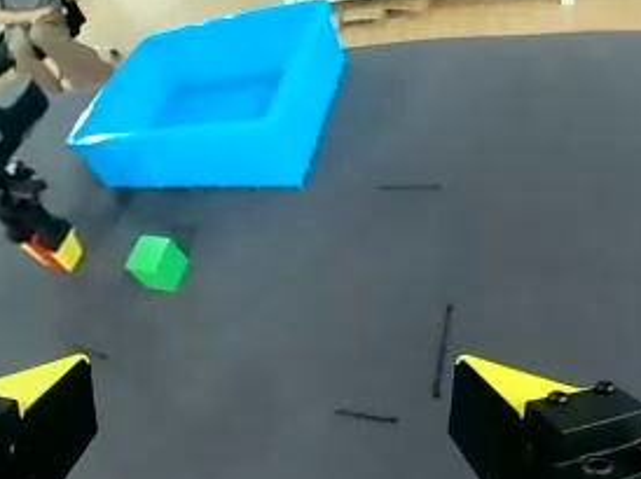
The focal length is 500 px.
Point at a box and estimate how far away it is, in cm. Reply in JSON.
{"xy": [195, 160], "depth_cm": 39.1}
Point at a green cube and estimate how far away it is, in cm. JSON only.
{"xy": [157, 262], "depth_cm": 35.0}
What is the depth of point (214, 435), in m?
0.275
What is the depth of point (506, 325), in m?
0.253
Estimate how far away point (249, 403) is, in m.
0.282
